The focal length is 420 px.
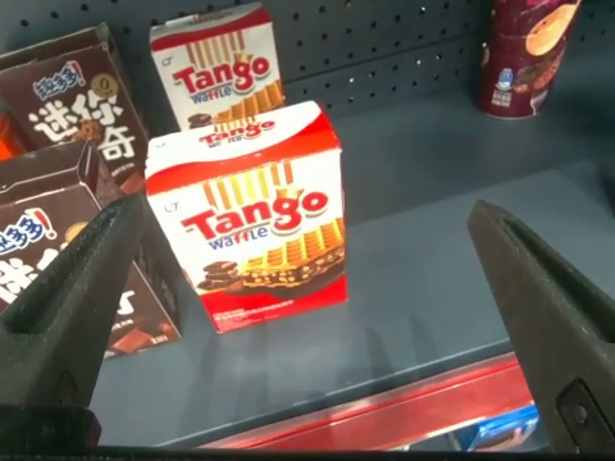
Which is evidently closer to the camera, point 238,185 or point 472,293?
point 238,185

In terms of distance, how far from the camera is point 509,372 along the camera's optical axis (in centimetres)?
27.0

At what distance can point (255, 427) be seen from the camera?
25.5cm

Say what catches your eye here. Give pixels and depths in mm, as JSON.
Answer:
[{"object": "red strip", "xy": [377, 410], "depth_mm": 258}]

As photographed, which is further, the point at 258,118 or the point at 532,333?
the point at 258,118

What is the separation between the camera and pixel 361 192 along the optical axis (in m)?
0.381

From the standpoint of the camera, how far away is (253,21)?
0.324 meters

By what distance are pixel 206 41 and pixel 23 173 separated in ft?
0.590

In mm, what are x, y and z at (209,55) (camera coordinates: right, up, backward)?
(-77, 137, -323)

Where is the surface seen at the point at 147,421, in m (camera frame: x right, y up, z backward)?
(-0.101, -0.122, -0.257)

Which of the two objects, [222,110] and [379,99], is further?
[379,99]

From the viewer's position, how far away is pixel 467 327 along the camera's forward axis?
0.940 feet

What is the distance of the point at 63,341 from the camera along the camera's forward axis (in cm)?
7.5

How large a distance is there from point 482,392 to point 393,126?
273 mm

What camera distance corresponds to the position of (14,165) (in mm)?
199

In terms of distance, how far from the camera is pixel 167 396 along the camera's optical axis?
0.267 metres

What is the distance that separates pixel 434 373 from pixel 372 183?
7.07 inches

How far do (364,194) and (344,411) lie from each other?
0.626 ft
